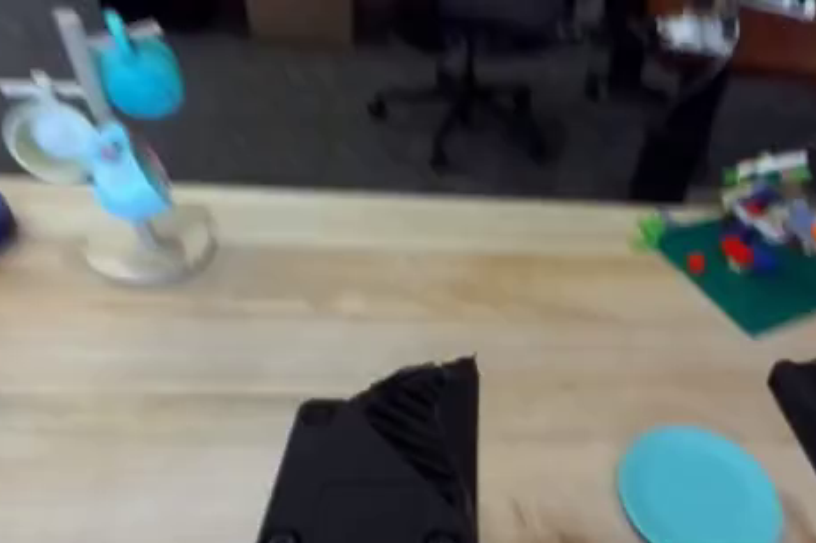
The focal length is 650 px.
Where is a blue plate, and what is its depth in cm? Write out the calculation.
Pixel: (699, 497)
Endpoints: (619, 489), (774, 489)
Size in the image = 774 - 619 = 155 px
Real size: about 11.3 cm
Distance = focal length * real size / size in the image = 650 * 11.3 / 155 = 47.4 cm
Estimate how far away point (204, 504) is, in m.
0.416
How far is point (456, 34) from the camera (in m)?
2.089
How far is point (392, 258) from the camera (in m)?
0.606
